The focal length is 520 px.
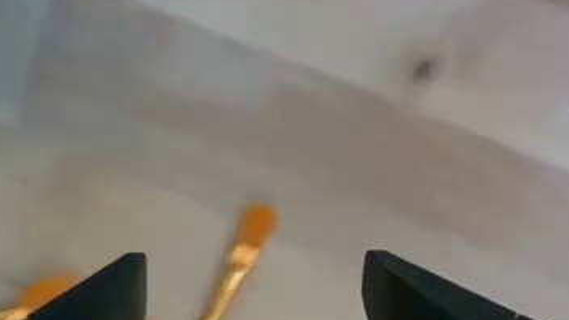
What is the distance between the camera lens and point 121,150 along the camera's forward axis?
0.455 feet

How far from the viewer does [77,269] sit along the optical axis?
147 millimetres

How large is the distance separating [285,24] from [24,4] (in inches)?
2.66

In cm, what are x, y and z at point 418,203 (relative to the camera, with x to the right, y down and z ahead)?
(3.4, 1.1, 14.2)

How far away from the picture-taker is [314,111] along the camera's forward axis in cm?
13.6

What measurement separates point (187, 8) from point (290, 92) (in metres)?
0.033

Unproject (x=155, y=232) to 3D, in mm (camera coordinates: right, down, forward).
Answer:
(-37, 20, 144)

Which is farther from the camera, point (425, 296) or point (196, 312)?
point (196, 312)

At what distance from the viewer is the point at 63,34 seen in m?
0.132

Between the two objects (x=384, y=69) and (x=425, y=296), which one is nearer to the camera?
(x=425, y=296)

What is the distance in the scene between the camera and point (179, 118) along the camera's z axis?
0.449ft

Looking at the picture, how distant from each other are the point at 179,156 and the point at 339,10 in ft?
0.180

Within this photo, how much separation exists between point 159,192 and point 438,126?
0.244 ft

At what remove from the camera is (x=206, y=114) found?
13.7 cm

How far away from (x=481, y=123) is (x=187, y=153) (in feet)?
0.245

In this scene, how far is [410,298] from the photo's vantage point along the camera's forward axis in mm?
87

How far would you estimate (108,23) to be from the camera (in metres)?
0.131

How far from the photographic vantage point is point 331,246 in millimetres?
145

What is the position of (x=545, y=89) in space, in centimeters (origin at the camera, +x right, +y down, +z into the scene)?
(6.2, -1.7, 13.5)

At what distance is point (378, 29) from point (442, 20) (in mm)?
15

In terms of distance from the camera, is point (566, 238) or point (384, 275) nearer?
point (384, 275)
